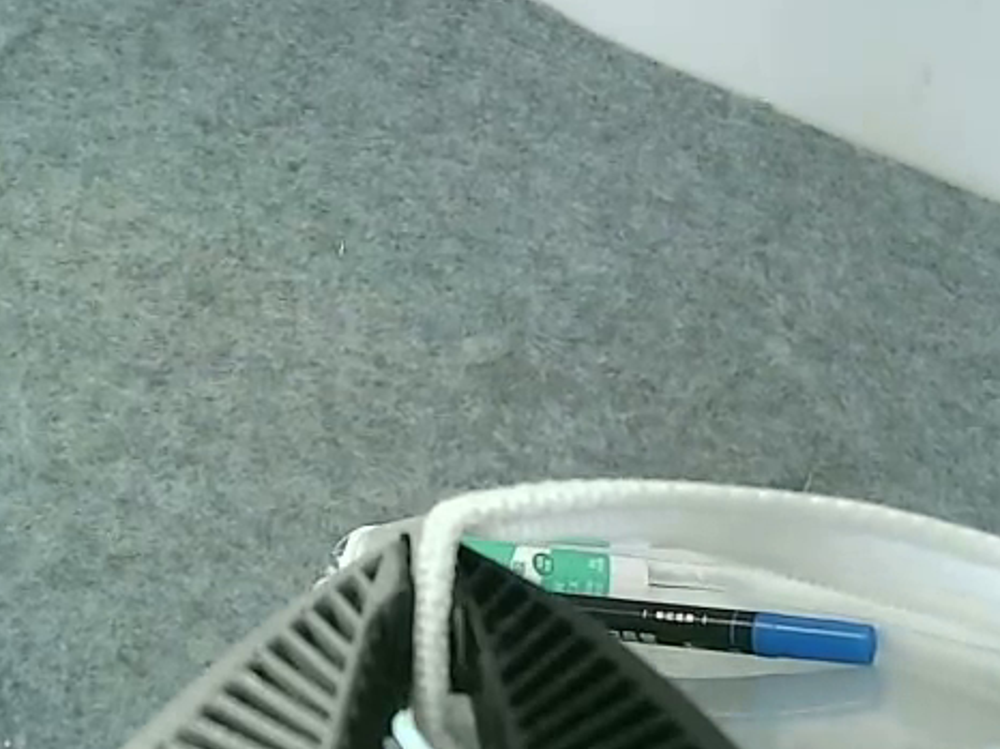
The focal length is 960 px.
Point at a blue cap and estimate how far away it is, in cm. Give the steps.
Pixel: (784, 636)
Edge pixels: (751, 632), (875, 644)
Span in the image = √((875 − 751)² + (644 − 632)²) = 125 px
Real span ≈ 2.1 cm
Distance from the camera = focal length × real span / span in the image = 960 × 2.1 / 125 = 16.1 cm
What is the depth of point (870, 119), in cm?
44.8
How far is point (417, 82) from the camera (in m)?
0.42
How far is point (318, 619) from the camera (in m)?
0.12
